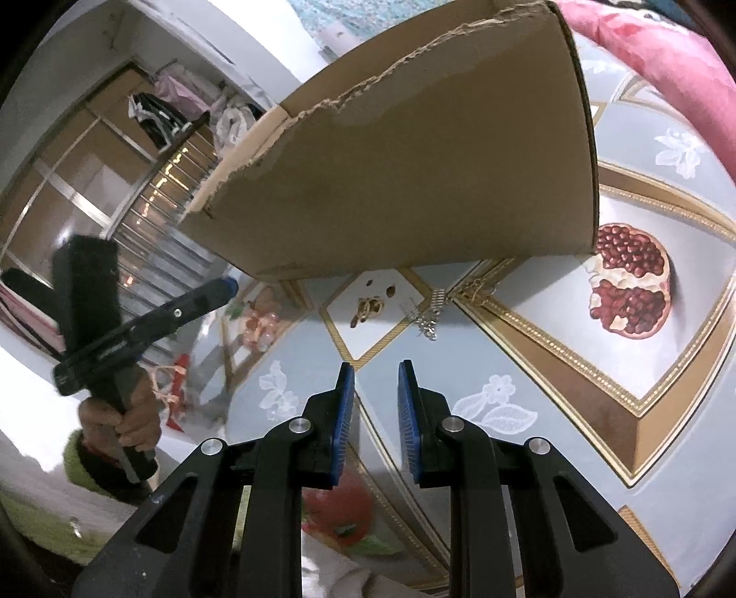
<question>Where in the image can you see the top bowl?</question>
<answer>Not found</answer>
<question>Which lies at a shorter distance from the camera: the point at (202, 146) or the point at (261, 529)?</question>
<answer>point at (261, 529)</answer>
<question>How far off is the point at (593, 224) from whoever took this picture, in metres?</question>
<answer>0.119</answer>
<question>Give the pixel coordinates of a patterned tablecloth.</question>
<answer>(529, 350)</answer>
